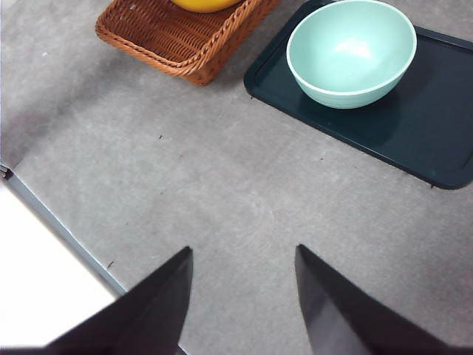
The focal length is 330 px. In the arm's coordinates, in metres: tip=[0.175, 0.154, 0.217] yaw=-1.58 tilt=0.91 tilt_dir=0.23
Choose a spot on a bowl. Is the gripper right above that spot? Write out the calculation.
Bowl: pixel (350, 52)
Where the gripper would land: (308, 317)
Gap right in the image: about 0.074 m
Gap up in the image: about 0.274 m
Image right, in the arm's axes = (cos(yaw), sin(yaw)) = (cos(-1.58), sin(-1.58)) = (-0.009, -1.000)
Image up, in the arm's axes = (-sin(yaw), cos(yaw)) = (1.000, -0.009)
Move = gap right * image right + gap up * image up = 0.074 * (-0.009, -1.000) + 0.274 * (1.000, -0.009) = (0.273, -0.076) m
New position = tip + move = (0.175, 0.154) + (0.273, -0.076) = (0.448, 0.078) m
Distance to move = sqrt(0.273^2 + (-0.076)^2) = 0.283 m
Lined up (within 0.02 m)? 0.283 >= 0.02, so no
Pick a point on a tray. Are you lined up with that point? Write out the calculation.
Tray: pixel (417, 129)
Where the gripper would land: (308, 317)
Gap right in the image: about 0.122 m
Gap up in the image: about 0.168 m
Image right, in the arm's axes = (cos(yaw), sin(yaw)) = (cos(-1.58), sin(-1.58)) = (-0.009, -1.000)
Image up, in the arm's axes = (-sin(yaw), cos(yaw)) = (1.000, -0.009)
Move = gap right * image right + gap up * image up = 0.122 * (-0.009, -1.000) + 0.168 * (1.000, -0.009) = (0.167, -0.124) m
New position = tip + move = (0.175, 0.154) + (0.167, -0.124) = (0.342, 0.030) m
Distance to move = sqrt(0.167^2 + (-0.124)^2) = 0.208 m
Lined up (within 0.02 m)? 0.208 >= 0.02, so no
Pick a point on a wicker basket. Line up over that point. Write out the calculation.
Wicker basket: pixel (188, 44)
Where the gripper would land: (308, 317)
Gap right in the image: about -0.128 m
Gap up in the image: about 0.344 m
Image right, in the arm's axes = (cos(yaw), sin(yaw)) = (cos(-1.58), sin(-1.58)) = (-0.009, -1.000)
Image up, in the arm's axes = (-sin(yaw), cos(yaw)) = (1.000, -0.009)
Move = gap right * image right + gap up * image up = -0.128 * (-0.009, -1.000) + 0.344 * (1.000, -0.009) = (0.345, 0.125) m
New position = tip + move = (0.175, 0.154) + (0.345, 0.125) = (0.520, 0.279) m
Distance to move = sqrt(0.345^2 + 0.125^2) = 0.367 m
Lined up before moving (within 0.02 m)? 0.367 >= 0.02, so no
